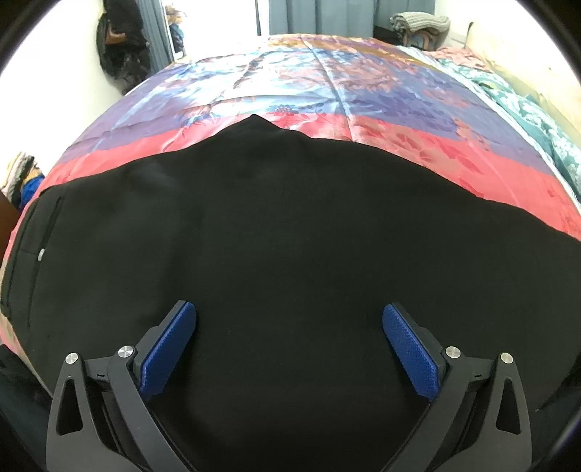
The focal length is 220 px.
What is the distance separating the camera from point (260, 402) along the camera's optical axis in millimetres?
79

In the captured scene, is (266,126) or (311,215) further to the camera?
(266,126)

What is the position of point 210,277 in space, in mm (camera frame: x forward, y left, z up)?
(111, 41, -19)

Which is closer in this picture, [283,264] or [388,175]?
[283,264]

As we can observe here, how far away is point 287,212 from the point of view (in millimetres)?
131

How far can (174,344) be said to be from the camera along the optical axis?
0.078 m

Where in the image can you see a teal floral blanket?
[526,109]

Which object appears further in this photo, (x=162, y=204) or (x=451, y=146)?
(x=451, y=146)

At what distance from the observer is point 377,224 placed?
126mm

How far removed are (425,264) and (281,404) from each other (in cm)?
10.5

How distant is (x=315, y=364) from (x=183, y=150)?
0.619 ft

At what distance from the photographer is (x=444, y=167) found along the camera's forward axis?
19.1cm

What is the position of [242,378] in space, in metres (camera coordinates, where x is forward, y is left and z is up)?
(0.085, 0.020, -0.062)

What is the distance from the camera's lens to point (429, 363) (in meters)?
0.056

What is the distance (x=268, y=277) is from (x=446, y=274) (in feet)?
0.341

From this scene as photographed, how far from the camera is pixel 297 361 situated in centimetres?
9.0

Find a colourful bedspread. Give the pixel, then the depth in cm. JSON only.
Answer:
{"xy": [327, 83], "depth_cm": 33.5}

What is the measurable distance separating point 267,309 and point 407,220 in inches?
3.92

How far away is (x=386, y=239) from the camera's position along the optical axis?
0.395 ft
